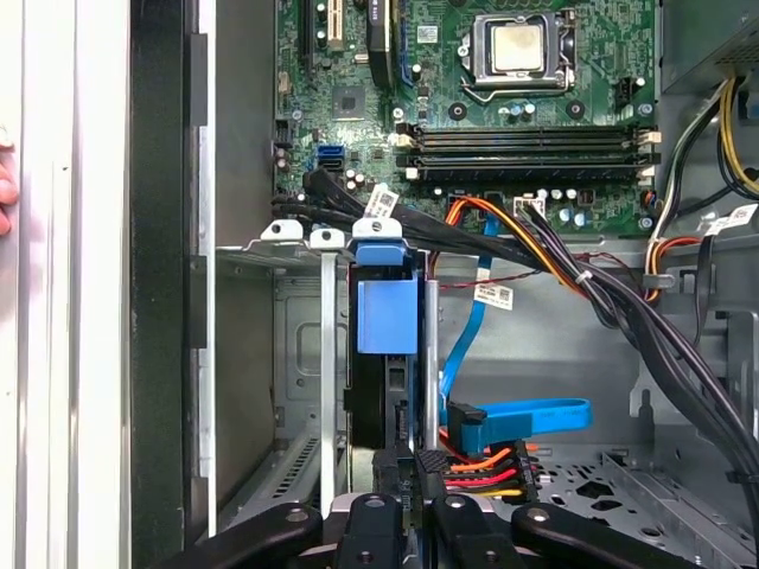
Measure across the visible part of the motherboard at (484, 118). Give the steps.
True size ≈ 24.6 cm
Endpoints: (276, 118), (655, 118)
Size in pixels = 655 - 276 = 379 px
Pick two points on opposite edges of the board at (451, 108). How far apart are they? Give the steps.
True size ≈ 24.6 cm
Endpoints: (276, 108), (655, 108)
Size in pixels = 655 - 276 = 379 px
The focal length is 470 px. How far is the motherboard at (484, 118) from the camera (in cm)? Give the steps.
Depth = focal length × true size / size in pixels = 470 × 24.6 / 379 = 30.5 cm
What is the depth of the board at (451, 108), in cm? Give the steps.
Depth = focal length × true size / size in pixels = 470 × 24.6 / 379 = 30.5 cm
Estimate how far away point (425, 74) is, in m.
0.310
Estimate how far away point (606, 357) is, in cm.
32.0
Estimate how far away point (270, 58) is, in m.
0.310
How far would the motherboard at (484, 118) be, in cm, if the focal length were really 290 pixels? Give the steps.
Depth = focal length × true size / size in pixels = 290 × 24.6 / 379 = 18.8 cm
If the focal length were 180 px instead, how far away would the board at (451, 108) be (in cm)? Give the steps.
Depth = focal length × true size / size in pixels = 180 × 24.6 / 379 = 11.7 cm
